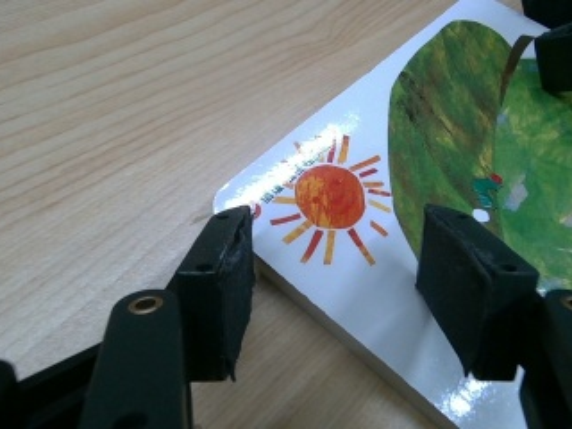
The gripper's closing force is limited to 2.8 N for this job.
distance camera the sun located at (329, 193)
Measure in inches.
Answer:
4.4 in
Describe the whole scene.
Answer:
Black gripper fingers reach in from the edges over a glossy white board book with rounded corners. Its cover shows an orange-red sun with striped rays and large green shapes. The book lies on a pale wood-grain surface.
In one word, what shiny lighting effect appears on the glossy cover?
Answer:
Glare
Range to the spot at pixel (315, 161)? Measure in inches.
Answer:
4.7 in
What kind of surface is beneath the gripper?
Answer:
A light wood-grain surface
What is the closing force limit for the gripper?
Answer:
The closing force limit is 2.8 N.
